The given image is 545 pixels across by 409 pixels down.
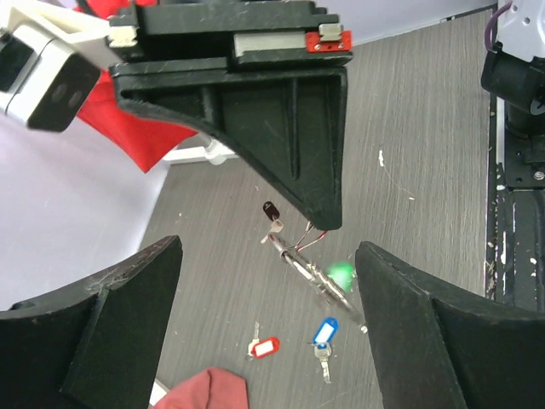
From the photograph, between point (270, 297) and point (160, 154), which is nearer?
point (270, 297)

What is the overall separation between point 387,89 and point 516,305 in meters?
0.40

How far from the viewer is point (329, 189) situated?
17.0 cm

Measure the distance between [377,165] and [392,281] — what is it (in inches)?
18.69

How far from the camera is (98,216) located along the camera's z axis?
0.74 metres

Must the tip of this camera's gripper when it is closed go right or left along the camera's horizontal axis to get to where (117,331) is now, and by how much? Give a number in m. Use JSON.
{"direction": "left", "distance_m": 0.039}

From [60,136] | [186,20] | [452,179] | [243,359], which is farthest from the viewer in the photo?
[60,136]

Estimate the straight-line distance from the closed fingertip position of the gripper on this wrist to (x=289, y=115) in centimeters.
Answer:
6.0

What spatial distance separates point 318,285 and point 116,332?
44.9cm

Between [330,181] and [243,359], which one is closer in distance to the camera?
[330,181]

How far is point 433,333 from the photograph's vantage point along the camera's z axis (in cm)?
7.6

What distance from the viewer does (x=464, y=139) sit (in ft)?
1.60

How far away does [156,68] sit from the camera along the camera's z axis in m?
0.13

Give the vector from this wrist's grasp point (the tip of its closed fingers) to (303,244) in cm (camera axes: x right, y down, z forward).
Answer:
(5.3, 4.8, 41.1)

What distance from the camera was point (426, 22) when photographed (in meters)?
0.62

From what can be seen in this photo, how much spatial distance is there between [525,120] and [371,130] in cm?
22.4

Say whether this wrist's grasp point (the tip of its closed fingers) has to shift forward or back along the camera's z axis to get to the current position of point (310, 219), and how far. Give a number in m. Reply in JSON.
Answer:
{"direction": "forward", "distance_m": 0.023}

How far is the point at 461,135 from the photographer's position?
49.4cm

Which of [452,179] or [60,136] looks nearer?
[452,179]

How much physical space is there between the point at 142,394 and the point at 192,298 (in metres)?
0.56

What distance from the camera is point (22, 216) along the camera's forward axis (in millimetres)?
627

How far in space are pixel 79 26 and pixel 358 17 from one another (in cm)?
68.0

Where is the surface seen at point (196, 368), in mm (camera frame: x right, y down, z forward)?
(-132, 279, 571)

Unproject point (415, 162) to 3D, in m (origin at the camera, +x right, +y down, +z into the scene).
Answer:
(0.220, -0.068, 0.515)

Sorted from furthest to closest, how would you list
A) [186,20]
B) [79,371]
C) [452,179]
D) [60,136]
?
[60,136]
[452,179]
[186,20]
[79,371]

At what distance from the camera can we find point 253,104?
0.15 metres

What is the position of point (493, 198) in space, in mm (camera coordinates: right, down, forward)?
(291, -11, 437)
